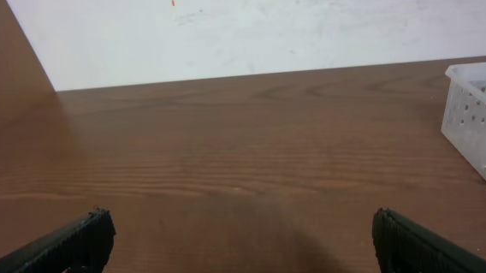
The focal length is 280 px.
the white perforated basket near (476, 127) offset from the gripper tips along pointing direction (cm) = 19.5
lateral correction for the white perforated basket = right
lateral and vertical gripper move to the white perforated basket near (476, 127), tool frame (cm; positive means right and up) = 25.5, -5.9
